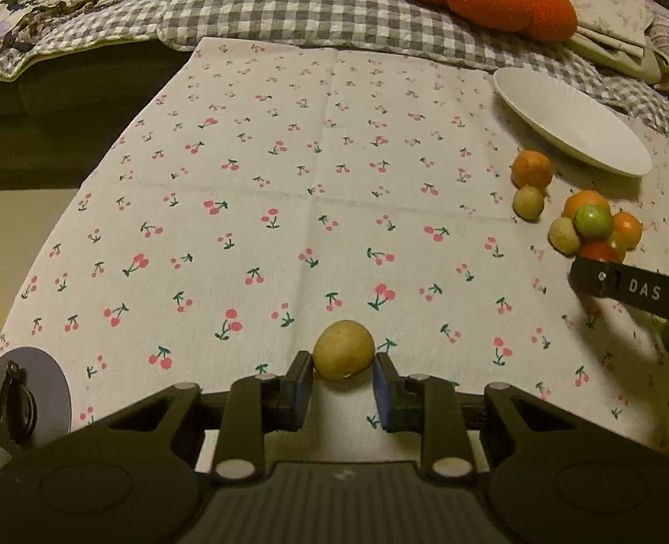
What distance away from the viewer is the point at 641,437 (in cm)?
15.3

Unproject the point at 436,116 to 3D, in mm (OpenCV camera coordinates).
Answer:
(101, -156, 335)

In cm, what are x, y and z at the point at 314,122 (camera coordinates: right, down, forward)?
(-1.9, -13.3, 31.0)

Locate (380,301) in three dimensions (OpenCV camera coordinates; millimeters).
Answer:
(26, 17, 207)

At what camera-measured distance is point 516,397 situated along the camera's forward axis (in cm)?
8.7

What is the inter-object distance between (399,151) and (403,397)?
9.31 inches

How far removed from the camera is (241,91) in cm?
33.8

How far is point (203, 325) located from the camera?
0.19 metres

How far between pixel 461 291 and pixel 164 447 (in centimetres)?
19.1

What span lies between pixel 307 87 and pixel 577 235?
0.957ft

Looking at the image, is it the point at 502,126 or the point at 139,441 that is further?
the point at 502,126

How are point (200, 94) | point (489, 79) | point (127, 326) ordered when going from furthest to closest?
1. point (489, 79)
2. point (200, 94)
3. point (127, 326)

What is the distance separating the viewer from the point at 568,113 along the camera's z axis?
0.37 meters

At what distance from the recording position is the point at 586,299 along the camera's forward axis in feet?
0.71

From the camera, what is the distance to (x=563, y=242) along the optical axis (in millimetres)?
233

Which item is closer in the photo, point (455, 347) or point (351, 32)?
point (455, 347)

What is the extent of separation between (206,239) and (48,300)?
0.12 meters

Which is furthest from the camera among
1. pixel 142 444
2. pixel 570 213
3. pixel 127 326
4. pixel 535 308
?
pixel 570 213

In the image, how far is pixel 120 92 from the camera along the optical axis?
46.1 centimetres

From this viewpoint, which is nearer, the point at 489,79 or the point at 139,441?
the point at 139,441

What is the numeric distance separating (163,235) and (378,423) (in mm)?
174

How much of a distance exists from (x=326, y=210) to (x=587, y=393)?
20.6cm

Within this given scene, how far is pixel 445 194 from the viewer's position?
0.27 m
